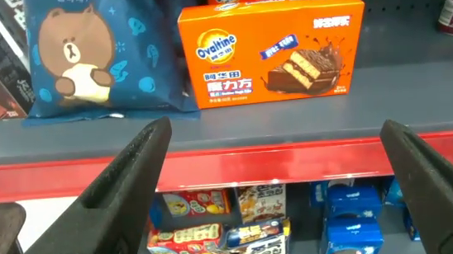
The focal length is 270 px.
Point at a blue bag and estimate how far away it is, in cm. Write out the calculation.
Pixel: (104, 70)
Edges: (30, 56), (173, 50)
Apparent size = sqrt((173 - 30)^2 + (56 - 50)^2) = 143 px
Physical size ≈ 14.3 cm
Distance = focal length * physical size / apparent size = 270 * 14.3 / 143 = 27.0 cm
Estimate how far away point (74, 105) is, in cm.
29.2
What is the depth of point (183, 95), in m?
0.311
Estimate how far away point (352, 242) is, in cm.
48.1
